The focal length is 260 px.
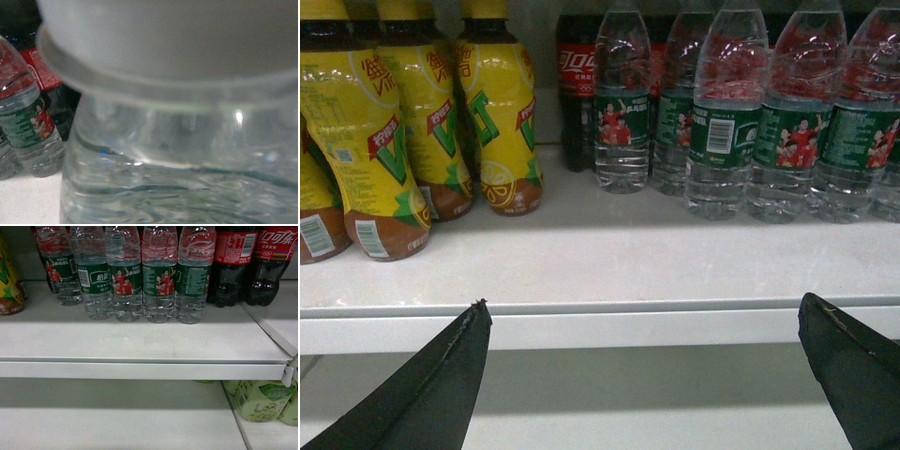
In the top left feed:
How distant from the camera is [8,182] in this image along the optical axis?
1.212ft

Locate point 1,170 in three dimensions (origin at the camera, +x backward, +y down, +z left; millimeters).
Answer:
(-359, 81, 207)

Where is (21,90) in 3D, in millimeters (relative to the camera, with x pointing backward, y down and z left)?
(-298, -24, 144)

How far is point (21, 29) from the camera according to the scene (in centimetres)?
32.2

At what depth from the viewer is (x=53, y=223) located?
30.4 cm

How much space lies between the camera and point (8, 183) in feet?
1.204

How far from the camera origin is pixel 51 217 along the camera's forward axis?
31.2 cm

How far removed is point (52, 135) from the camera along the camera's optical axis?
346 millimetres

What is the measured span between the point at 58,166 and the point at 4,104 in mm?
117

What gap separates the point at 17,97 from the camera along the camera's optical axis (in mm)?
297

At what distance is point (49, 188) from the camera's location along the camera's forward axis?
35.1 cm

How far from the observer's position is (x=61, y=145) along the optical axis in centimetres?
36.7

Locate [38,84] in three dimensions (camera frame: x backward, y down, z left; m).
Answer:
(-0.339, -0.035, 0.141)

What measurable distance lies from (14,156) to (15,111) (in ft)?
0.308
